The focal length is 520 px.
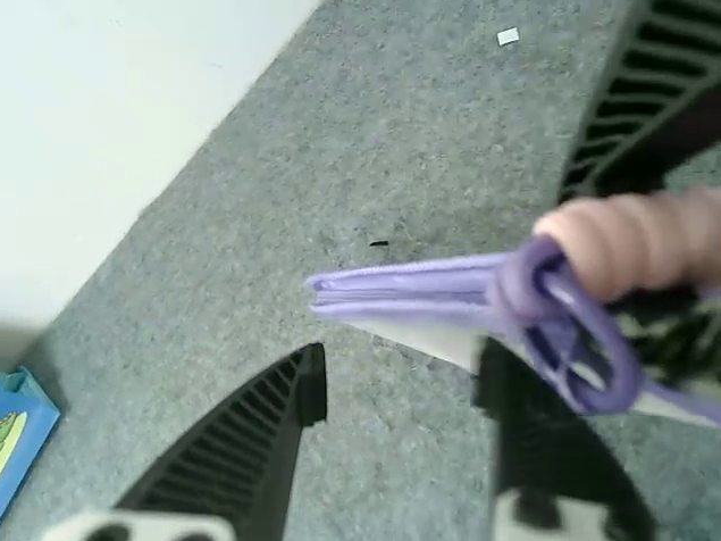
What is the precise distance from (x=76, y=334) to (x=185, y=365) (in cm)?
12.5

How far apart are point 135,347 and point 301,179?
183 millimetres

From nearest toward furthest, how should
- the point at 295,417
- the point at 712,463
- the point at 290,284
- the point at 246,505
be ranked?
1. the point at 246,505
2. the point at 295,417
3. the point at 712,463
4. the point at 290,284

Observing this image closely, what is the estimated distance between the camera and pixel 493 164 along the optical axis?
316mm

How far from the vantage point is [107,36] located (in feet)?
1.402

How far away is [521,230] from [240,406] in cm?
23.5

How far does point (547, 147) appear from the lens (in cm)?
30.6

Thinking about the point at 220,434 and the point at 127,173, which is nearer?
the point at 220,434

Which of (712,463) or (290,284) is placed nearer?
(712,463)

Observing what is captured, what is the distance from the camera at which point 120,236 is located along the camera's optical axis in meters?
0.460

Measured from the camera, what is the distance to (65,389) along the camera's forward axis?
418mm

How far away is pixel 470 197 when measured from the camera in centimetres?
31.7

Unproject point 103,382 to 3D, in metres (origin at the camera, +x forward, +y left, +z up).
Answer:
(0.402, 0.200, -0.087)

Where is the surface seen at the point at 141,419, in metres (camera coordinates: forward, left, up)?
(0.375, 0.159, -0.108)

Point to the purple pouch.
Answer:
(429,290)

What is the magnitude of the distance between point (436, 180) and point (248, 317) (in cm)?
16.2

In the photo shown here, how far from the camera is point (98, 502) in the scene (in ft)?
1.195

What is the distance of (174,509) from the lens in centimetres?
7.8
